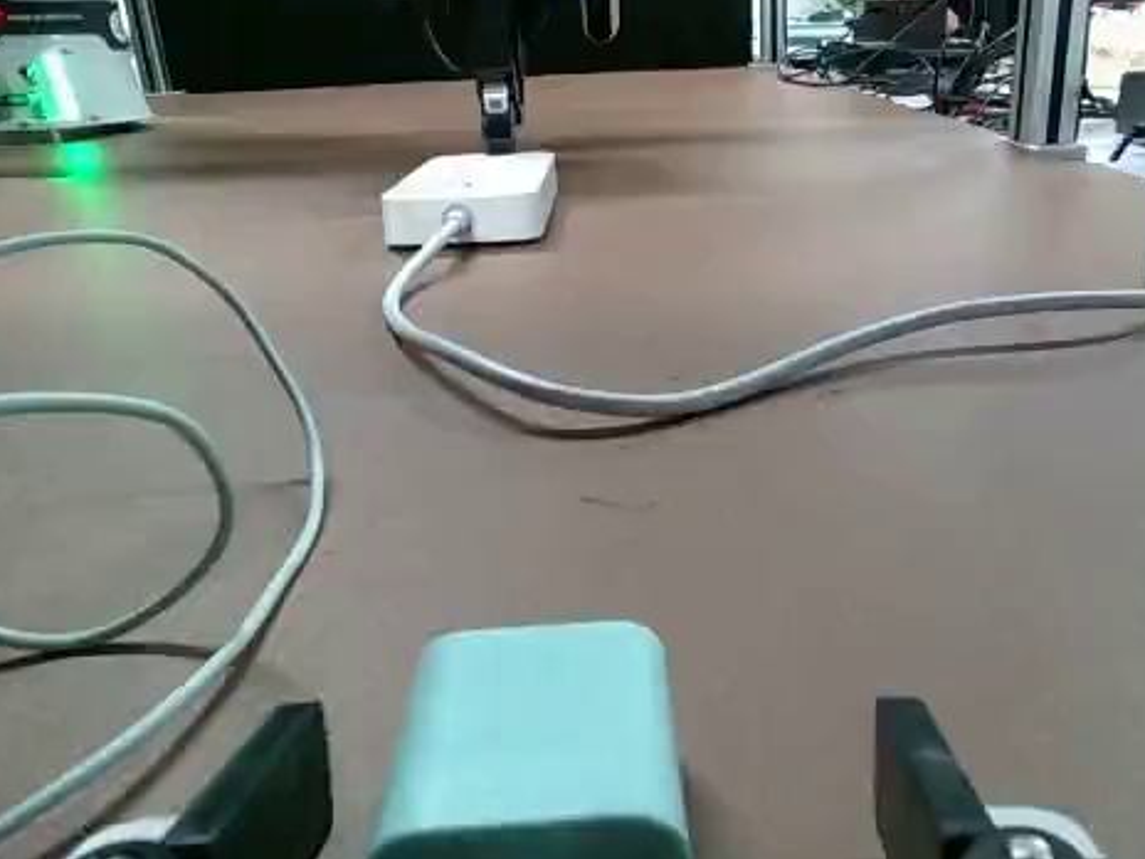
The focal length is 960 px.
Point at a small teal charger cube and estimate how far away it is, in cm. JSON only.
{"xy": [536, 776], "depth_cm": 12.6}
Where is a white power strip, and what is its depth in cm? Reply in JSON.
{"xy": [507, 191], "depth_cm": 52.1}
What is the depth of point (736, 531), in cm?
23.4
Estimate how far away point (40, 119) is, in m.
1.08
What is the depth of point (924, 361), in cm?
33.8
